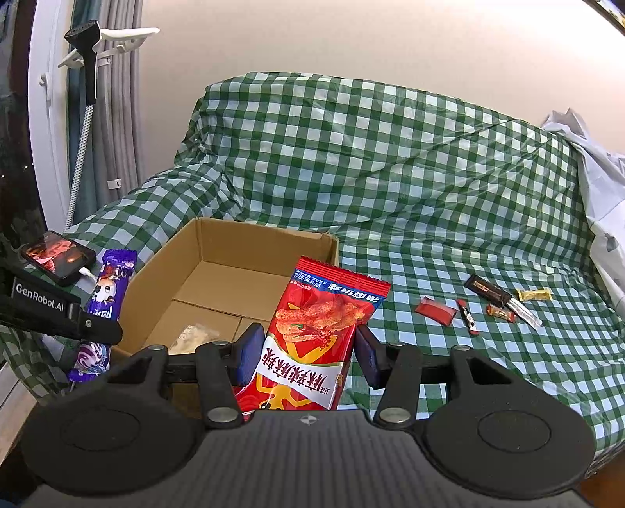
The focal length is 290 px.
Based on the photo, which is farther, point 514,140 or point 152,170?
point 152,170

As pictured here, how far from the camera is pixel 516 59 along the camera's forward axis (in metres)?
0.613

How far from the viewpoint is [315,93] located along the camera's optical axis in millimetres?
683

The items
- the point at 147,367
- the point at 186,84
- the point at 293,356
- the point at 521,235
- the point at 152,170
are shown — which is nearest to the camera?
the point at 147,367

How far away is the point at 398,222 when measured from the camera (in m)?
0.747

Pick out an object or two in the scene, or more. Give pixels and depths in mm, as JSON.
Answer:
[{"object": "red bag", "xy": [312, 336], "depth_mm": 140}]

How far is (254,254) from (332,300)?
420mm

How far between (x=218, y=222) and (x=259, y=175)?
0.273 meters

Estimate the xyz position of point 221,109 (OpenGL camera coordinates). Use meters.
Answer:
(-0.244, 0.424, -0.711)

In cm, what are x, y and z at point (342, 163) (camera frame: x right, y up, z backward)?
(8.7, 25.4, -72.5)

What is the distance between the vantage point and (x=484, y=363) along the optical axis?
7.5 cm

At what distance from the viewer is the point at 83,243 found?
355mm

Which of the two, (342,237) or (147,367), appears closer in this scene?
(147,367)

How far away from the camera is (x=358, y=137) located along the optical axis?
0.706m

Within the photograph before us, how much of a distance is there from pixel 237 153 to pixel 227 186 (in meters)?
0.095

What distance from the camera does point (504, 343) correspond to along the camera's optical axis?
475 millimetres

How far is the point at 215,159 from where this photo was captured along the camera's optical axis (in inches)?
28.70

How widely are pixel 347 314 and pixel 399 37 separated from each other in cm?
91.9
